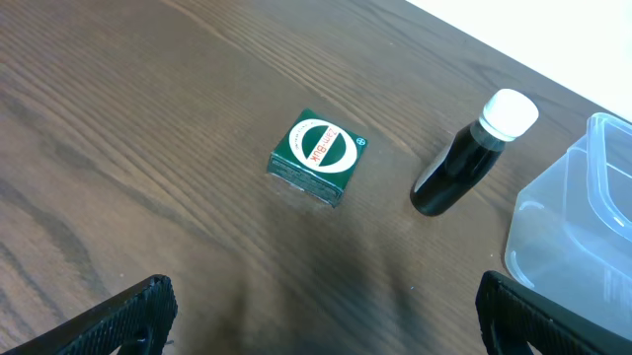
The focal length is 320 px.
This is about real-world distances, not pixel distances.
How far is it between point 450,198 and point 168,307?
0.223 m

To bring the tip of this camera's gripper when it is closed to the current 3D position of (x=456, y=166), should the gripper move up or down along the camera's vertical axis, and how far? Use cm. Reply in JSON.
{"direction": "up", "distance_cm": 4.3}

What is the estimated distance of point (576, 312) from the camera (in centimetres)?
24.5

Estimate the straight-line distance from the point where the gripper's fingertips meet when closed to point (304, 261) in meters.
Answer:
0.131

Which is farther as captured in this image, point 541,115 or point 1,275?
point 541,115

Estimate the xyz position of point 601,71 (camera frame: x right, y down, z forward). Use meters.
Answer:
(0.428, -0.163, 0.481)

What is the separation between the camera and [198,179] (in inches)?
9.44

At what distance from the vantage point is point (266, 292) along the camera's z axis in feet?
0.672

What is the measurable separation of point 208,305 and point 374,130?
0.220 meters

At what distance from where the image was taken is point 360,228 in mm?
252

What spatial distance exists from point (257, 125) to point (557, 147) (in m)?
0.372

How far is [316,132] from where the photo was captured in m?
0.264

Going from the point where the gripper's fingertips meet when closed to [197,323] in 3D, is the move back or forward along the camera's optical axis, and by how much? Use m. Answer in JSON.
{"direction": "forward", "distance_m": 0.089}

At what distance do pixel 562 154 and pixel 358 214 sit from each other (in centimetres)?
30.7

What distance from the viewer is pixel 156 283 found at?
0.285 ft

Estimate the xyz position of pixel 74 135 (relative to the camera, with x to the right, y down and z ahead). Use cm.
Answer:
(-18.1, -3.2, 23.5)

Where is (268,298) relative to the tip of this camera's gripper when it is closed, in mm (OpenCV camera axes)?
(-32, 42, 108)

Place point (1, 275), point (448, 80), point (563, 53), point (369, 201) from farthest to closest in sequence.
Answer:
point (563, 53) > point (448, 80) > point (369, 201) > point (1, 275)

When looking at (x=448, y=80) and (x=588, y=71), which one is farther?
(x=588, y=71)

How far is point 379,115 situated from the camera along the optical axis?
341 mm

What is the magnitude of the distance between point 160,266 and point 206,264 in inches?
1.08

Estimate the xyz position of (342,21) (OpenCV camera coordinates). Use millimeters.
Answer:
(32, -221, 448)

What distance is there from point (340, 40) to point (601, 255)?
34.6 centimetres

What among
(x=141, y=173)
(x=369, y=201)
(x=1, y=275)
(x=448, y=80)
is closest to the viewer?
(x=1, y=275)

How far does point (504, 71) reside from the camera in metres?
0.488

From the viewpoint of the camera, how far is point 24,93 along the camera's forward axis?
0.245 m

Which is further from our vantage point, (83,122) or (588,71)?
(588,71)
